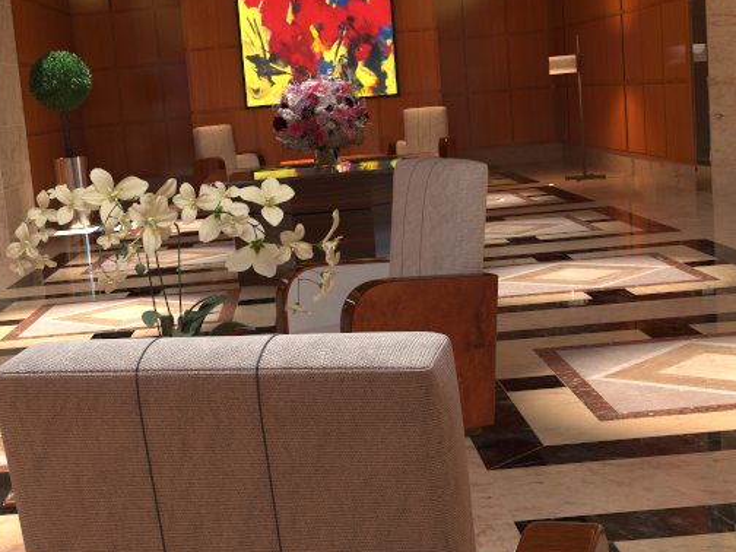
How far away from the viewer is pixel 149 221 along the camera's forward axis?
286 cm

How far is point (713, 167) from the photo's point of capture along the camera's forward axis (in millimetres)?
12333

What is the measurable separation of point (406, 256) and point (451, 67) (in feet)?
47.5

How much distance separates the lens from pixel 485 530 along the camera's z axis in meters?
3.60

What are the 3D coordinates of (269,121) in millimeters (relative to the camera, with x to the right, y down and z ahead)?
(-1277, -1987, 16709)

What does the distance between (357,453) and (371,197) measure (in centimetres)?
692

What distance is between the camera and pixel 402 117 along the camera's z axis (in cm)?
1679

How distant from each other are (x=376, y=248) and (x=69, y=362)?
7014mm

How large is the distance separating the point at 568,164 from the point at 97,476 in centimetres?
1695

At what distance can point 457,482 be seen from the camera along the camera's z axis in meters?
1.41

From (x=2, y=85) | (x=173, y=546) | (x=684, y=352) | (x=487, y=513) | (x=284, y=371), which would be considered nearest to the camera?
(x=284, y=371)

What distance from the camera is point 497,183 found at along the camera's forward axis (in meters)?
15.8

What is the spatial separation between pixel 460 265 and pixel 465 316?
0.19 metres

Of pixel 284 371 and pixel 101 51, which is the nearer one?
pixel 284 371

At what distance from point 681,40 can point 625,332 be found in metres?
7.33

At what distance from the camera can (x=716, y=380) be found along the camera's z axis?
5.13m

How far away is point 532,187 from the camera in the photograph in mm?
14742

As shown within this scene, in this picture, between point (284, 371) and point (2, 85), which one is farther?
point (2, 85)

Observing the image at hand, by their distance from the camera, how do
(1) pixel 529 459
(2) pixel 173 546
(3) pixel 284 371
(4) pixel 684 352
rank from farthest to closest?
1. (4) pixel 684 352
2. (1) pixel 529 459
3. (2) pixel 173 546
4. (3) pixel 284 371

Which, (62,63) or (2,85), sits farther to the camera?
(62,63)

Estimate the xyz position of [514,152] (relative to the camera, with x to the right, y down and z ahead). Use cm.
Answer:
(215, -181, 1919)

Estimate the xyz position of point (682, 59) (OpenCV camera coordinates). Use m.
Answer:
(3.06, -2.11, 12.82)

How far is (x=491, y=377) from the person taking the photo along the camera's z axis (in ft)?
14.9
